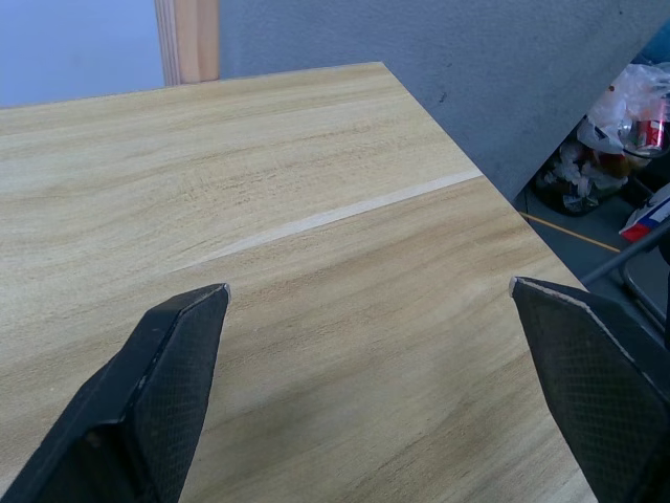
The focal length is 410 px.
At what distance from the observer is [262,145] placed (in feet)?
0.61

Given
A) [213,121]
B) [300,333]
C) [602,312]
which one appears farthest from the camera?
[213,121]

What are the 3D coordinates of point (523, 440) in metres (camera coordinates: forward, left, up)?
(0.122, -0.057, -0.058)

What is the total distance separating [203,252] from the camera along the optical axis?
14.5 centimetres

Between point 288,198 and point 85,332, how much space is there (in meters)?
0.09

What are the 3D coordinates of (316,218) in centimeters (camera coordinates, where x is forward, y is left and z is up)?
(16.3, 0.8, 1.2)

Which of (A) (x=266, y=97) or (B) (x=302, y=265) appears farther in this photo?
(A) (x=266, y=97)

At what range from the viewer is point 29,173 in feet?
0.52

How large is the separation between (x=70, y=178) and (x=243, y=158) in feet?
0.22

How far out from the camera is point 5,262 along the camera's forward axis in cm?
13.2

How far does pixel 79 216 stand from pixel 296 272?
3.22 inches

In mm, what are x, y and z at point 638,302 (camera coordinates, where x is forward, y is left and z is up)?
(1103, -825, -149)

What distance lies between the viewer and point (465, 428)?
0.12 meters

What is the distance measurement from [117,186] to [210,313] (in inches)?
3.71

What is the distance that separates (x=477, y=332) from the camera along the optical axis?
14.1 cm

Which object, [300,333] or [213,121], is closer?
[300,333]

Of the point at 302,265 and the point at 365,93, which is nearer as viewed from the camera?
the point at 302,265

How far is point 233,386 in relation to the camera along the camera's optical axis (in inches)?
4.65

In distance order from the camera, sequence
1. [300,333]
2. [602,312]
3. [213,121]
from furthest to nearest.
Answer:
[213,121], [300,333], [602,312]

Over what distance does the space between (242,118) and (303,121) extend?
0.096 feet

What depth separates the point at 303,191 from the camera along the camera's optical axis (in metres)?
0.17

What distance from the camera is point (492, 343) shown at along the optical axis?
0.459 ft

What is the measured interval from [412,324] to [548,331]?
0.179ft
